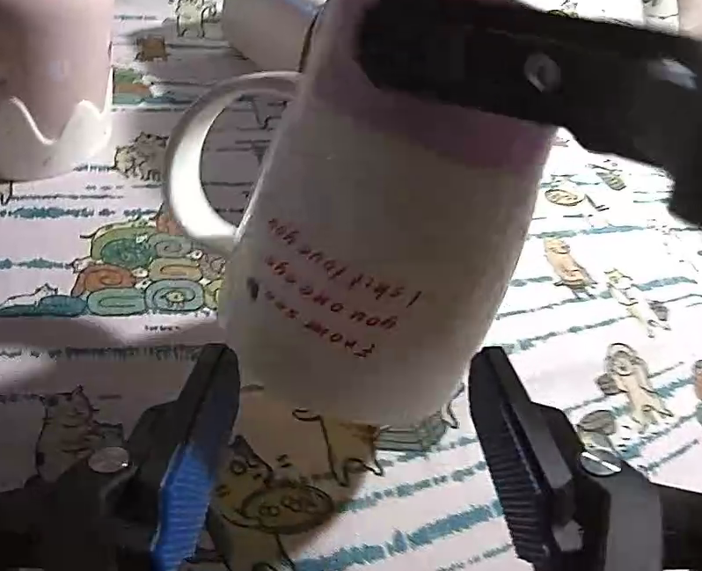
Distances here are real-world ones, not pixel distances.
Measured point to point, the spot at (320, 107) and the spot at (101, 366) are 11.8 centimeters apart.
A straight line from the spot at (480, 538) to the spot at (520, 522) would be 8.8 centimeters long.
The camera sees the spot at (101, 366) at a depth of 16.7 centimeters.
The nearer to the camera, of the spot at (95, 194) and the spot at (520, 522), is the spot at (520, 522).
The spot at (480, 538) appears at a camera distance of 15.9 centimeters.
